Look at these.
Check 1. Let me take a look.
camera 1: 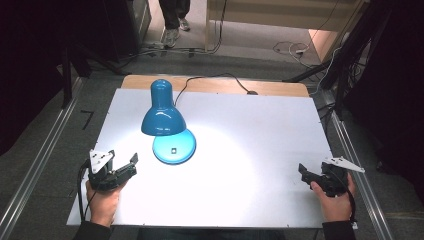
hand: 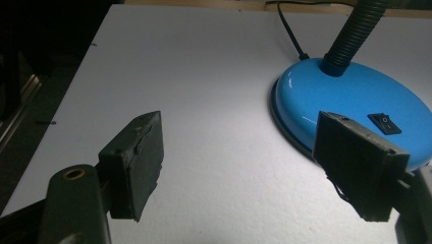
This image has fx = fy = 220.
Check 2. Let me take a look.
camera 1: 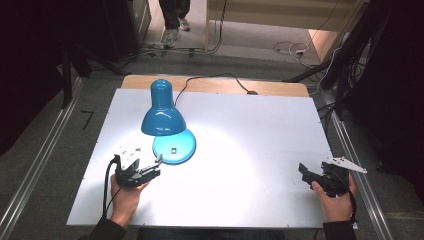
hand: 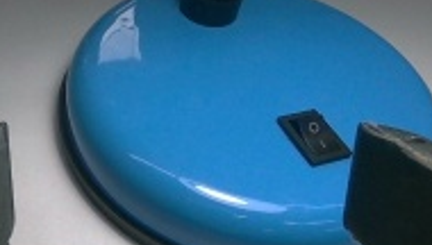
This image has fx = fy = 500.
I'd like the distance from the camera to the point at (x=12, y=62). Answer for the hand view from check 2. 19.7 centimeters.
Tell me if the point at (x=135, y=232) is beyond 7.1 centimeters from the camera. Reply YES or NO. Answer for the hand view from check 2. YES
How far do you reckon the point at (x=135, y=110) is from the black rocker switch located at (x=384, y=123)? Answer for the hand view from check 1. Approximately 20.3 centimeters.
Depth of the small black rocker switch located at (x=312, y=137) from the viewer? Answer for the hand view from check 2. Roughly 16.3 centimeters from the viewpoint.
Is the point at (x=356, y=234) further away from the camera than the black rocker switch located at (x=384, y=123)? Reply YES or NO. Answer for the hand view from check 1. NO
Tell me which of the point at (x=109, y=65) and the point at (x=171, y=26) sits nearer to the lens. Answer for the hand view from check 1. The closer one is the point at (x=109, y=65).
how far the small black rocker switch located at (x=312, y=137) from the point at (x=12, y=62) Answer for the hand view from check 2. My estimate is 12.3 centimeters.
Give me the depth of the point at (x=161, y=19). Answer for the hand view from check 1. The depth is 32.1 centimeters.
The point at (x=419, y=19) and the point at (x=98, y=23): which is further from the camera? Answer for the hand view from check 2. The point at (x=419, y=19), by depth.
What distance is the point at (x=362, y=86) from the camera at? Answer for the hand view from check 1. 20.7 centimeters or so.
